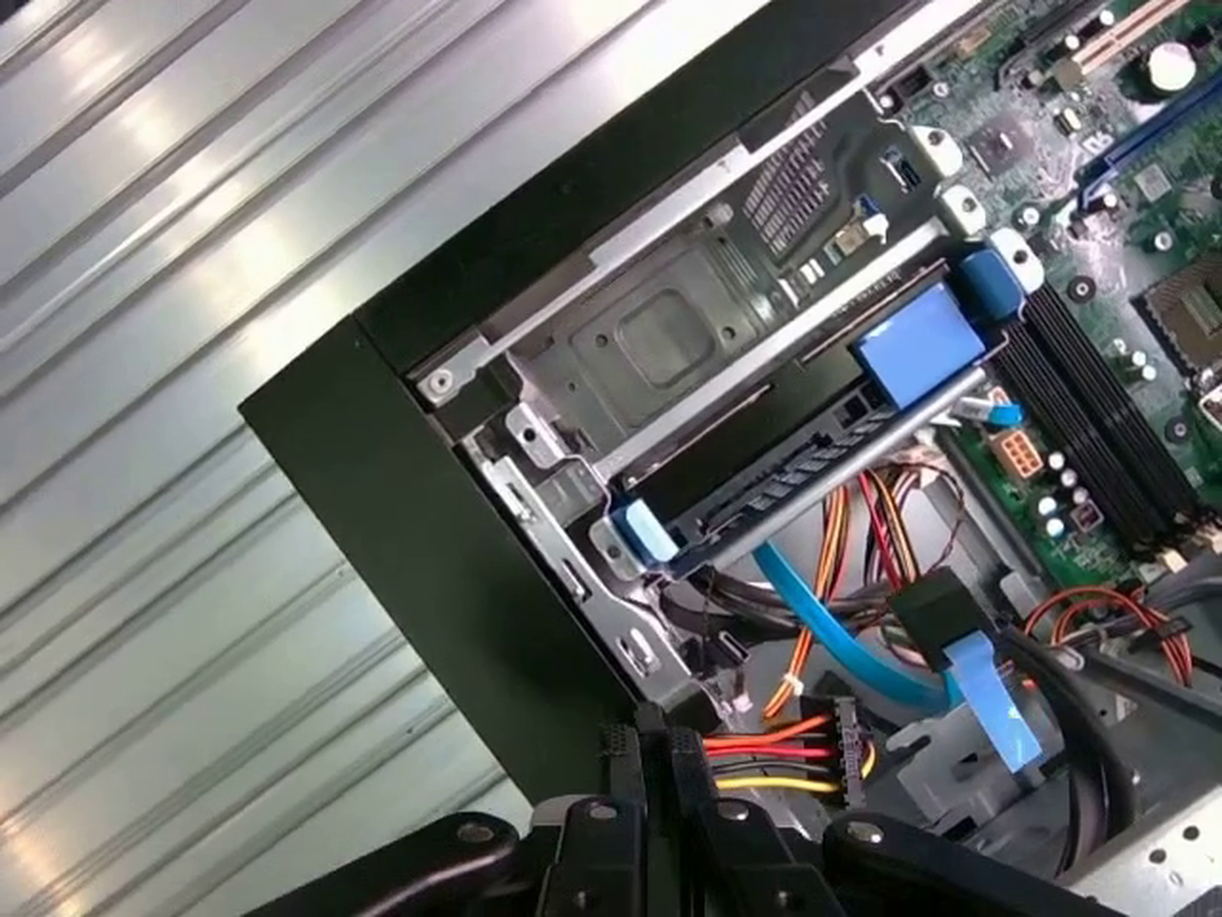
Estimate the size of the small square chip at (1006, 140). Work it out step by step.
Physical span: about 2.4 cm
Endpoints: (978, 160), (1024, 129)
Span in the image = sqrt((1024 - 978)^2 + (160 - 129)^2) = 55 px
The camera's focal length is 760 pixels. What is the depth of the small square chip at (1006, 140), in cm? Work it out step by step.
Distance from the camera = focal length * physical span / span in the image = 760 * 2.4 / 55 = 33.2 cm
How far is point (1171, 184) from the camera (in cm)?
32.3
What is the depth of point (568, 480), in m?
0.196
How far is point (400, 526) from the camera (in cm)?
17.6
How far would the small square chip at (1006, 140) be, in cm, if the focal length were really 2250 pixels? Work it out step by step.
Distance from the camera = focal length * physical span / span in the image = 2250 * 2.4 / 55 = 98.2 cm
